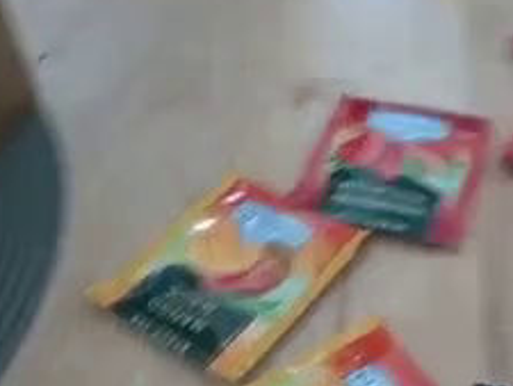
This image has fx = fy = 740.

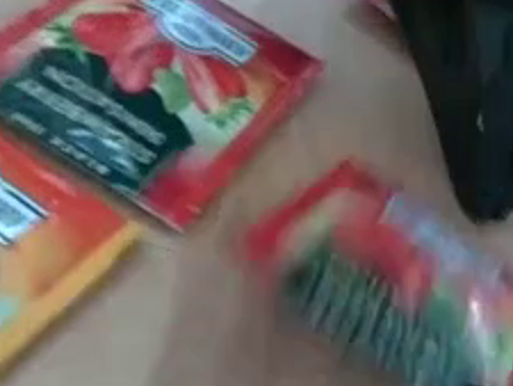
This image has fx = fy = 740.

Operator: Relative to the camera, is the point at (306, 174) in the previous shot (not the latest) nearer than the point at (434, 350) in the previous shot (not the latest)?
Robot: No.
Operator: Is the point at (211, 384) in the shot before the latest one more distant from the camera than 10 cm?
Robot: Yes.
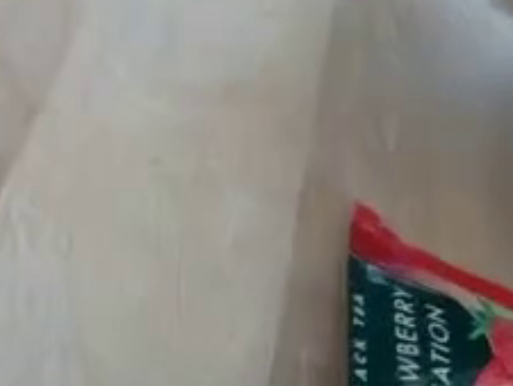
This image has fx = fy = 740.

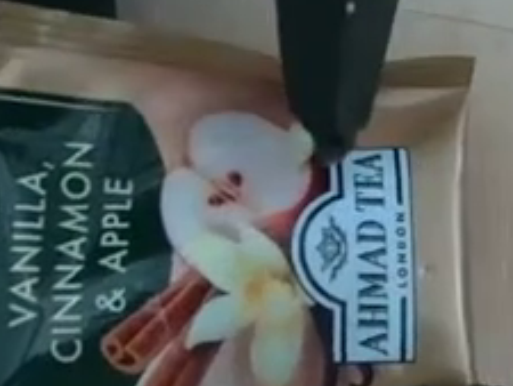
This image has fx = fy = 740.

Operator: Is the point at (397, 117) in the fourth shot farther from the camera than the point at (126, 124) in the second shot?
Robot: No.
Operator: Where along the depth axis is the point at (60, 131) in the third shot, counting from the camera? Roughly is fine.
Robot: Approximately 11 cm.
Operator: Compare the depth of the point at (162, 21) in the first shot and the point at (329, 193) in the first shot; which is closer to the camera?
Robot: The point at (329, 193) in the first shot.
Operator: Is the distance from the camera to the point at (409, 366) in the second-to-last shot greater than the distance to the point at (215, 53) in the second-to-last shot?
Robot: No.
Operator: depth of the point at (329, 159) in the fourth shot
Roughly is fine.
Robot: Approximately 11 cm.
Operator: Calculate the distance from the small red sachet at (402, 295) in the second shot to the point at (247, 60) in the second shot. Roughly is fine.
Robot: Approximately 9 cm.
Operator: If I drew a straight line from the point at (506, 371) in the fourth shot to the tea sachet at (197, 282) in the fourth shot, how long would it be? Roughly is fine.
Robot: Approximately 5 cm.
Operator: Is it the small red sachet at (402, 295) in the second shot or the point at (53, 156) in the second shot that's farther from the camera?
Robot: The point at (53, 156) in the second shot.
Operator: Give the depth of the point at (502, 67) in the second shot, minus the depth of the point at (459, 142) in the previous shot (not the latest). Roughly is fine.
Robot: 3 cm.
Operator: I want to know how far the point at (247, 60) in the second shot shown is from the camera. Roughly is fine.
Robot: Approximately 21 cm.
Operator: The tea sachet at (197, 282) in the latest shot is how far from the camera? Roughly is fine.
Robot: Approximately 10 cm.
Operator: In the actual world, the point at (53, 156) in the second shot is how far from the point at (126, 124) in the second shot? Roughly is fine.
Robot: Approximately 2 cm.
